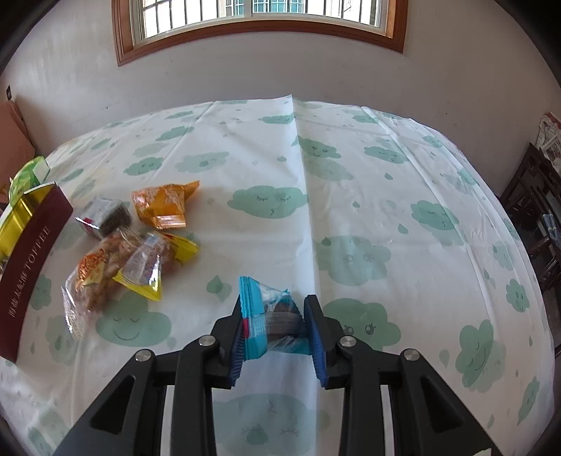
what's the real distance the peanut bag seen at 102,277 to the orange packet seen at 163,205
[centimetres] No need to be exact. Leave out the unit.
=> 7
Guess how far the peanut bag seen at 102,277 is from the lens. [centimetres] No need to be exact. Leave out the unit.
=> 12
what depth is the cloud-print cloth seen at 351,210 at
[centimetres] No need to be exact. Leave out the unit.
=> 19
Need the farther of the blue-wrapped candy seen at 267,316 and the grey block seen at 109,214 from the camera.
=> grey block
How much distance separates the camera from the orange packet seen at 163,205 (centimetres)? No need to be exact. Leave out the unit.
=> 14
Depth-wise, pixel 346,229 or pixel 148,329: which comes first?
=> pixel 148,329
